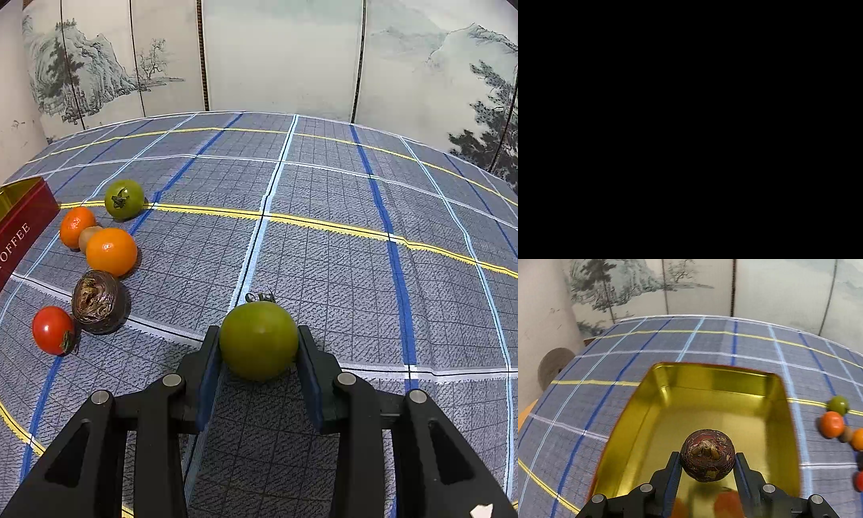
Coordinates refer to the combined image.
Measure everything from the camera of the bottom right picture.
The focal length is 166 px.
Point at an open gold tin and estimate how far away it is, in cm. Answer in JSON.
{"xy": [652, 403], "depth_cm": 22.0}
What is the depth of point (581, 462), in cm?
17.1
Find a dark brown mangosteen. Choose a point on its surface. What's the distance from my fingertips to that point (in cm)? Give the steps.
Where the fingertips would meet: pixel (705, 456), depth ~ 13.1 cm
Dark brown mangosteen: pixel (707, 459), depth ~ 10.5 cm
Ahead = object depth - fingertip depth = 10.5 - 13.1 = -2.6 cm
Right of the fingertips ~ 0.1 cm
Down from the fingertips ~ -0.5 cm
Straight-line distance = sqrt(ahead**2 + right**2 + down**2) = sqrt((-2.6)**2 + 0.1**2 + (-0.5)**2) = 2.6 cm
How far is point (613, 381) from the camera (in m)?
0.271
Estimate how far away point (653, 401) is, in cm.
22.1
